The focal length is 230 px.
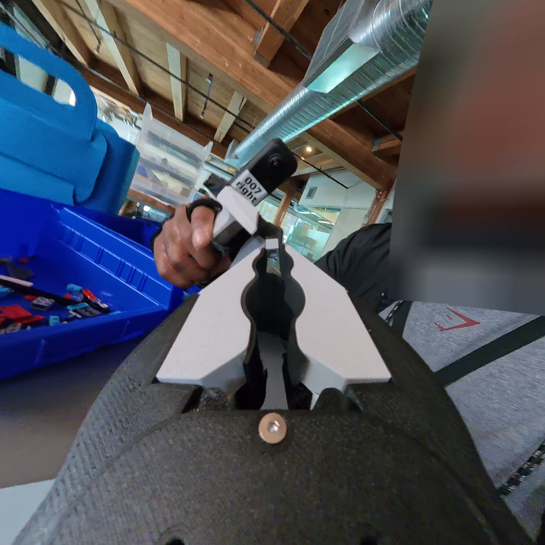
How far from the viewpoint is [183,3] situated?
9.174 feet

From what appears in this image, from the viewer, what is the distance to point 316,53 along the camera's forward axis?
77.78 inches

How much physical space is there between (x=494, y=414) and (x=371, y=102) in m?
4.303

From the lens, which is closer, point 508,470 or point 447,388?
point 508,470

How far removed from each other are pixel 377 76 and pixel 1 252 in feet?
7.948

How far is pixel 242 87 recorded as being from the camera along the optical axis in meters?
3.298

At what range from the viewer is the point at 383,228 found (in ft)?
1.343

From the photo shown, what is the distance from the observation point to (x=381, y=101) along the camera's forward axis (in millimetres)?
3340

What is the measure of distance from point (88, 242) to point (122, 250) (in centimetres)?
6.7

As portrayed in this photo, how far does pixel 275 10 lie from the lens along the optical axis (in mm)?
2422

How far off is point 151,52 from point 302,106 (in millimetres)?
4039

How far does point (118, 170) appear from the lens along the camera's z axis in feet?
1.592

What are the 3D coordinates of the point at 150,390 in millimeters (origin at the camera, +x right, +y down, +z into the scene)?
(-32, 31, 61)

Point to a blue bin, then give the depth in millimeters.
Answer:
(110, 265), 347 millimeters

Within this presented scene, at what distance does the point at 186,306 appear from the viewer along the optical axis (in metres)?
0.089

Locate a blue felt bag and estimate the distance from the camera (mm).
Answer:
(42, 132), 406 mm

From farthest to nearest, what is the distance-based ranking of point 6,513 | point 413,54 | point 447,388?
point 413,54 > point 447,388 > point 6,513

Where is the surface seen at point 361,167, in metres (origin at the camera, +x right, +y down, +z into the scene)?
(1.640, -1.927, 4.252)

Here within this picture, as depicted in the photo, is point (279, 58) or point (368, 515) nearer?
point (368, 515)
